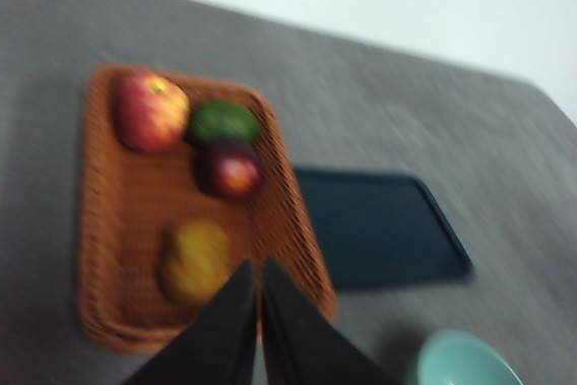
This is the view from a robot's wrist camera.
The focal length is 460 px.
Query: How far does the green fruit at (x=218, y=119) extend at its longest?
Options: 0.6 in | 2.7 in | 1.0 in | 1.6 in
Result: 2.7 in
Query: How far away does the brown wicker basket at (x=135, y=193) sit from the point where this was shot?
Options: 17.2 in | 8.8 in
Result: 17.2 in
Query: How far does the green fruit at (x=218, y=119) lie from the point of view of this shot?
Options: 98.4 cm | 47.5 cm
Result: 47.5 cm
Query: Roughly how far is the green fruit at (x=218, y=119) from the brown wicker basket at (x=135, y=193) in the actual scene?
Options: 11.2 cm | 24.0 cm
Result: 11.2 cm
